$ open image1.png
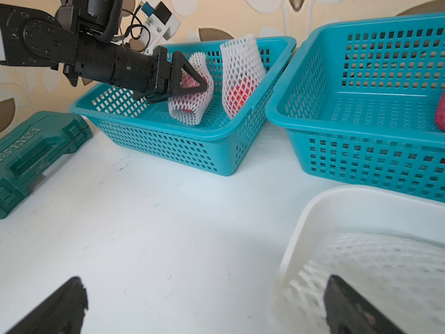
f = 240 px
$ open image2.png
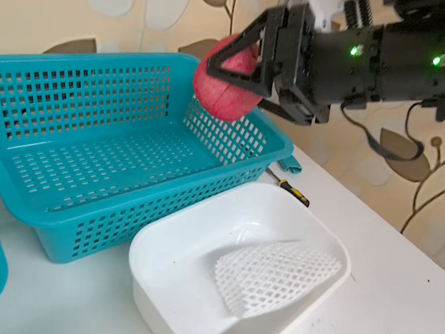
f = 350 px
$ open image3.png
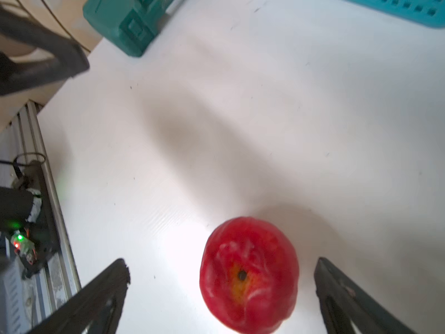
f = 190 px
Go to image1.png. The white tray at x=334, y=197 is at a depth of 24.3 cm.
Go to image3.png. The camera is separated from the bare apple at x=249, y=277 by 12.2 cm.
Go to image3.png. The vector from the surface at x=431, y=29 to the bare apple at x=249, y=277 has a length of 26.5 cm.
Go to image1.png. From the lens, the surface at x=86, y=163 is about 46.0 cm away.
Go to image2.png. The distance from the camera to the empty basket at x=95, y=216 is 29.5 cm.
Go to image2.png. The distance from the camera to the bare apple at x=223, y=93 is 34.6 cm.
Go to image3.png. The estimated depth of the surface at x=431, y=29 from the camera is 17.9 cm.
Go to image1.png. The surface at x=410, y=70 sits 37.8 cm from the camera.
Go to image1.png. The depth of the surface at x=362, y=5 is 37.9 cm.
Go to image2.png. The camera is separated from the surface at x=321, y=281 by 38.3 cm.
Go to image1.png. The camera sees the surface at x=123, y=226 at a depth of 33.2 cm.
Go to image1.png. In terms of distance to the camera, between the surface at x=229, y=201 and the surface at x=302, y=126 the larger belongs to the surface at x=229, y=201.
